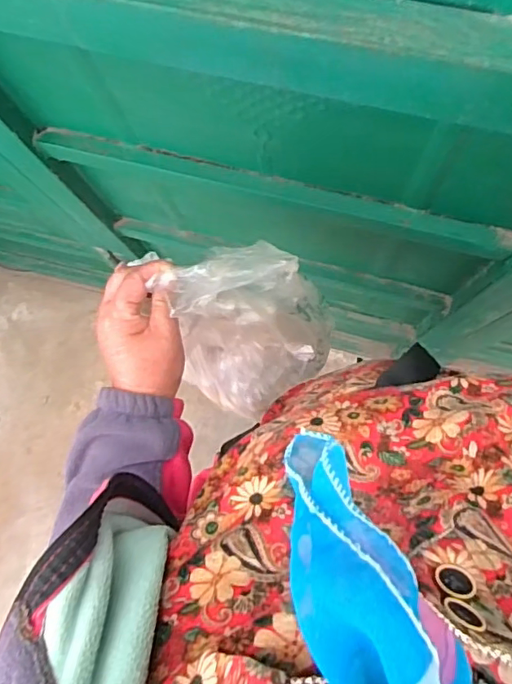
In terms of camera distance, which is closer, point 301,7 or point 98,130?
point 301,7

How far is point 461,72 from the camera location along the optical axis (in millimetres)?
315

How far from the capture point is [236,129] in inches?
20.76

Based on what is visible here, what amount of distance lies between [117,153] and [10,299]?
114.2 centimetres

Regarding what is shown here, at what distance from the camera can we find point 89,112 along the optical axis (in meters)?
0.582

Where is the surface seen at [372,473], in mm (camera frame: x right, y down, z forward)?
(62, 70, 289)

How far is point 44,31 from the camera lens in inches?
15.11

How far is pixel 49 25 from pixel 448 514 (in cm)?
39.5

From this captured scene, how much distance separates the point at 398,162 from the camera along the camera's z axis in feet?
1.675

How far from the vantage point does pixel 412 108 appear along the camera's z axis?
14.13 inches

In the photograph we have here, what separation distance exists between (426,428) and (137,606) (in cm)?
17.5

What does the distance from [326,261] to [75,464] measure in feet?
1.710

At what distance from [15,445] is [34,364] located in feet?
0.807

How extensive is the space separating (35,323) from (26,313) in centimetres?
4.3

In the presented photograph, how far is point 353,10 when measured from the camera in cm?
32.0

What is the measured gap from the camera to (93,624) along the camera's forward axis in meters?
0.226

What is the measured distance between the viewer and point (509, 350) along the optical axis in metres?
1.098

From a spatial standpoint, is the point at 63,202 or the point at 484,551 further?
the point at 63,202

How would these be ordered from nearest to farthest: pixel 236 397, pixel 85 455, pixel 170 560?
pixel 170 560, pixel 85 455, pixel 236 397

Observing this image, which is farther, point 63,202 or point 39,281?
point 39,281

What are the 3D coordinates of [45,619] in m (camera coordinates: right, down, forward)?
(-0.086, 0.113, 0.223)

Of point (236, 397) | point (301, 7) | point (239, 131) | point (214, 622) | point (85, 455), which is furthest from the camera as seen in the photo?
point (236, 397)

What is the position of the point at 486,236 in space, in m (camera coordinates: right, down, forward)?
(0.249, -0.114, 0.587)
